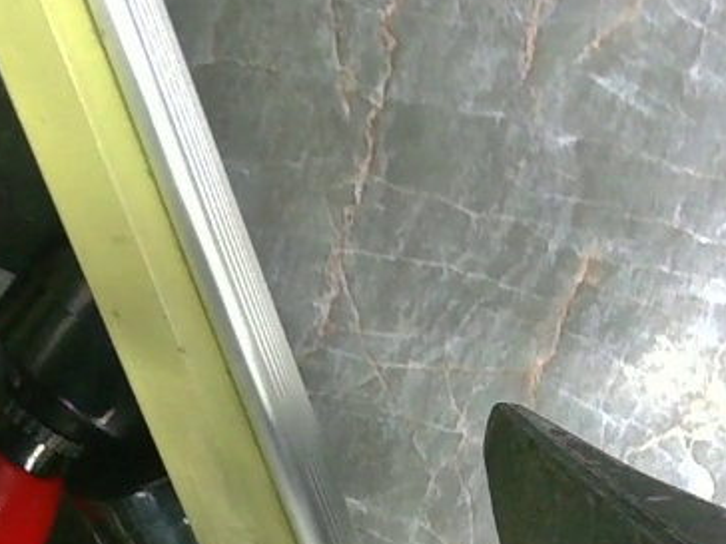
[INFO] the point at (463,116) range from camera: 17 cm
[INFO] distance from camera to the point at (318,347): 20 cm
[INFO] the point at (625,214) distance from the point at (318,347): 7 cm
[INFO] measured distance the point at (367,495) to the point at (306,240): 6 cm
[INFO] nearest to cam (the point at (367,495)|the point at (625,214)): The point at (625,214)
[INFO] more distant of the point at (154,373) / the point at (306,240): The point at (306,240)
